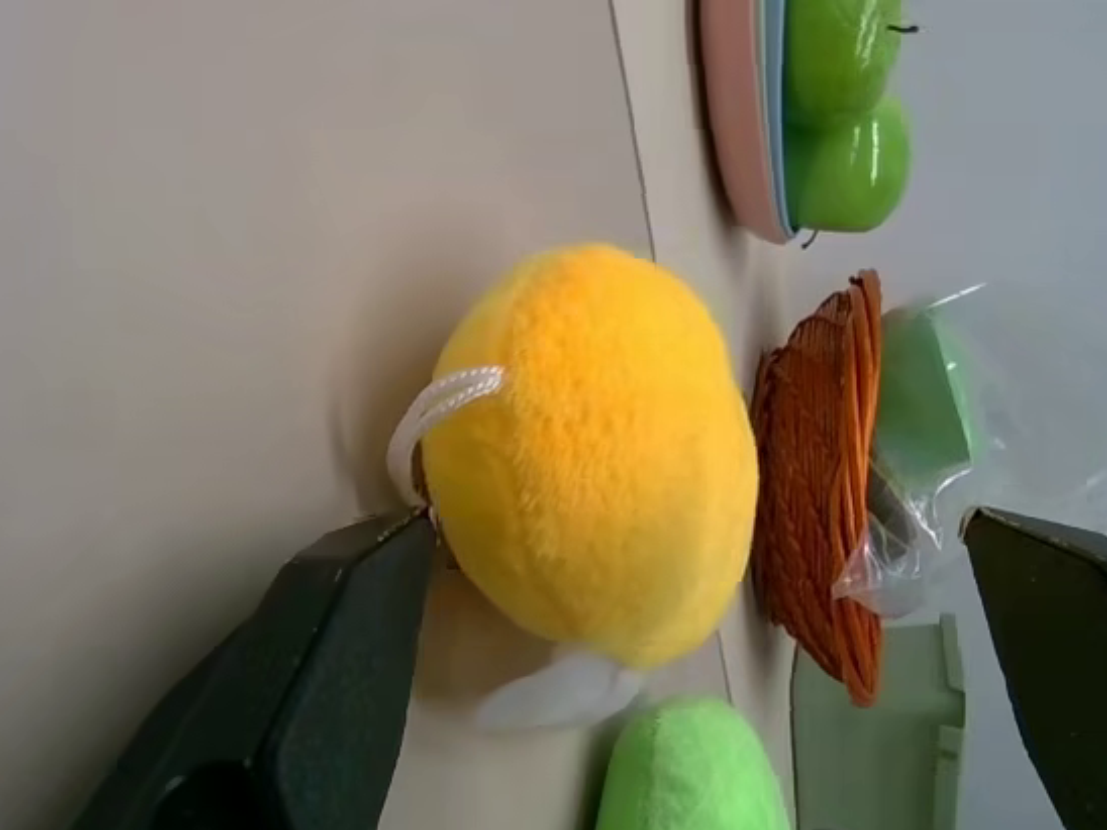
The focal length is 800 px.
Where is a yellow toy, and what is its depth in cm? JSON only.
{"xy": [582, 425], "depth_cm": 10.3}
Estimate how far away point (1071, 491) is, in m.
0.440
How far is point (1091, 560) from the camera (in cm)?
7.8
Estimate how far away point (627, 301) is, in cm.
10.9
